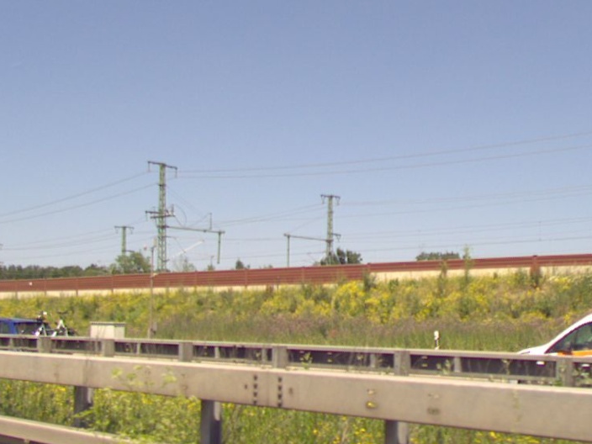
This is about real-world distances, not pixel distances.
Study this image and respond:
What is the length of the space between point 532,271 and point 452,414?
85.0 feet

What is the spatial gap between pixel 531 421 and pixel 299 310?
31.2 metres

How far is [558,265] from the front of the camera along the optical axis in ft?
121

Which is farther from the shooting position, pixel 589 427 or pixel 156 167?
pixel 156 167

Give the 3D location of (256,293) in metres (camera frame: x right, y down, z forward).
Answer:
(-2.38, 4.26, 50.93)

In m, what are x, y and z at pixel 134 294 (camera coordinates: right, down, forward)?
(-11.46, 5.09, 60.28)

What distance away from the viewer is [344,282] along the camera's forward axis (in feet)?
144

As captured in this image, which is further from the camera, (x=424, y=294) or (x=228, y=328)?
(x=228, y=328)

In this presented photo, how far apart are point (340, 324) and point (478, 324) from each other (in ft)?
21.0

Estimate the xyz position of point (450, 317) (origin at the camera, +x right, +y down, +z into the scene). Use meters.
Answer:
(6.66, 3.99, 35.64)

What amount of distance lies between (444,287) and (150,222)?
144 ft

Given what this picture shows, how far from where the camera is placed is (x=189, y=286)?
55935 millimetres

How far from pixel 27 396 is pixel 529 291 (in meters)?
29.9

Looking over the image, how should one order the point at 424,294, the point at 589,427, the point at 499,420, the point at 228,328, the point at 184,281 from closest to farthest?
the point at 589,427, the point at 499,420, the point at 424,294, the point at 228,328, the point at 184,281

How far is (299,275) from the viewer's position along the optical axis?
159 ft

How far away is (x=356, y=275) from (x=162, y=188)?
35641 millimetres

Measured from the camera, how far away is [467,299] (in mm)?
36242

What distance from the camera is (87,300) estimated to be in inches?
2395

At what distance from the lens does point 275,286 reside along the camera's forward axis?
49744 mm

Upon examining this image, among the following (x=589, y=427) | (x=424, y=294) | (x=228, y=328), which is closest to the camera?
(x=589, y=427)

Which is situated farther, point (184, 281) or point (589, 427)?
point (184, 281)

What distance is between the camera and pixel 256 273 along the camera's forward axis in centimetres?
5120

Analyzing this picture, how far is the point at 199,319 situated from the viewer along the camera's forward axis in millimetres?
48249
